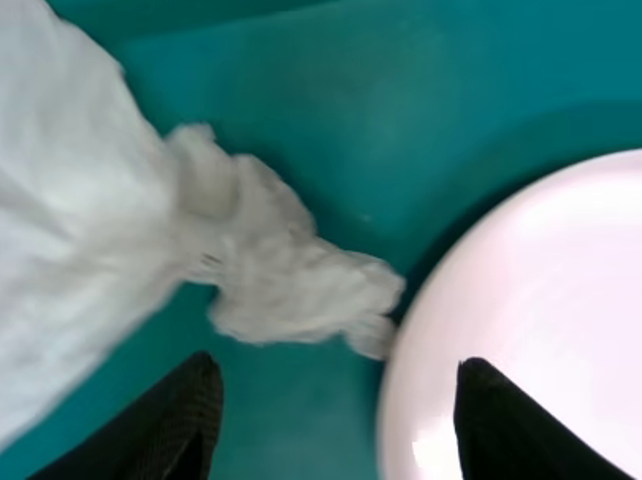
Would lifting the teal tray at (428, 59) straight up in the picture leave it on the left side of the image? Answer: no
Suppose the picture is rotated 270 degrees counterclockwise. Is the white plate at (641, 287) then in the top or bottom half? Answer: bottom
